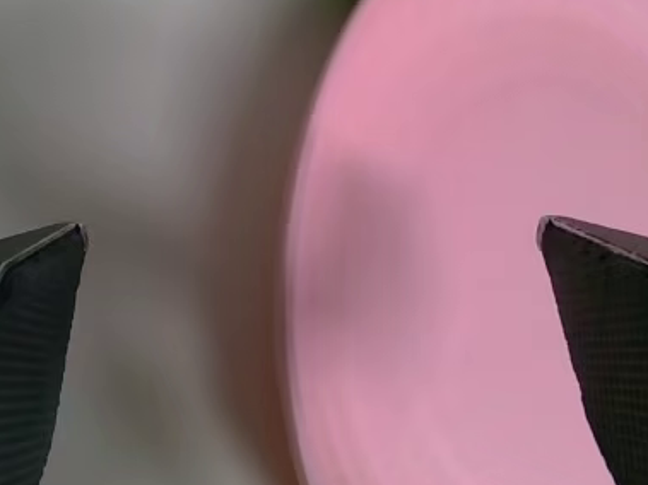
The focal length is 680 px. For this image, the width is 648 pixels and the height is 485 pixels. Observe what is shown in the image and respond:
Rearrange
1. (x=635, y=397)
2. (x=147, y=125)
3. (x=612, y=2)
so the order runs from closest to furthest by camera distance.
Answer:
1. (x=635, y=397)
2. (x=147, y=125)
3. (x=612, y=2)

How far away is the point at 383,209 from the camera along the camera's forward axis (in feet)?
0.518

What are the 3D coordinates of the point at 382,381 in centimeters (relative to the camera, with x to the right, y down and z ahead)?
(1.3, 3.1, 15.8)

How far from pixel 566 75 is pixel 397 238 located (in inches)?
3.46

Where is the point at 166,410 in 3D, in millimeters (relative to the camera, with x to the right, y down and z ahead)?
(-32, 34, 135)

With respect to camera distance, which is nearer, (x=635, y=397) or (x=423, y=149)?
(x=635, y=397)

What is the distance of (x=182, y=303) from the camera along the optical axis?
5.61 inches

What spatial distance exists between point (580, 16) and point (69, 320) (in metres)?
0.181

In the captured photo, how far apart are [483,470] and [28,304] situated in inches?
5.05

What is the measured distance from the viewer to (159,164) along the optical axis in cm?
14.9

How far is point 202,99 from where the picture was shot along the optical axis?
16.0 cm

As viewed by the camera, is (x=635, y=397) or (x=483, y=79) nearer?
(x=635, y=397)

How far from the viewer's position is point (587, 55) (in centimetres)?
21.2

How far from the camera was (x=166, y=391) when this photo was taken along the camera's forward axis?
0.445 ft

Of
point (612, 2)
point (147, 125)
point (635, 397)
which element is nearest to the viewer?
point (635, 397)

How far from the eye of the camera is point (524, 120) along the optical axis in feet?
0.640

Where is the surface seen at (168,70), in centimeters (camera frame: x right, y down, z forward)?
(-3.7, -4.1, 15.7)

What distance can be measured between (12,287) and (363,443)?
0.101 m

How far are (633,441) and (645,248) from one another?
0.023 m

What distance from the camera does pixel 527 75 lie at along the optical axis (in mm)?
197

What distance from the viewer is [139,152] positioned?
0.147 metres

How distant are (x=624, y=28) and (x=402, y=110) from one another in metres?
0.100
